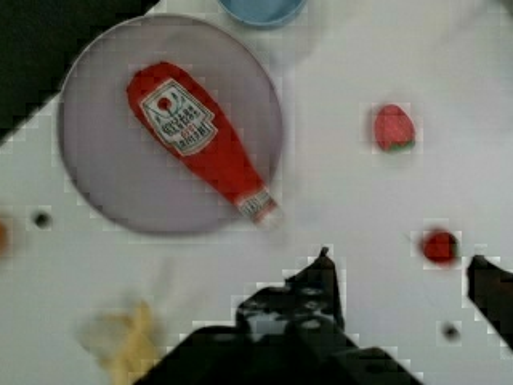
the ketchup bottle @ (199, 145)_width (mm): 66
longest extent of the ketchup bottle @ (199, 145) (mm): 212
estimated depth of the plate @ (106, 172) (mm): 544
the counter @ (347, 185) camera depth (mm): 552
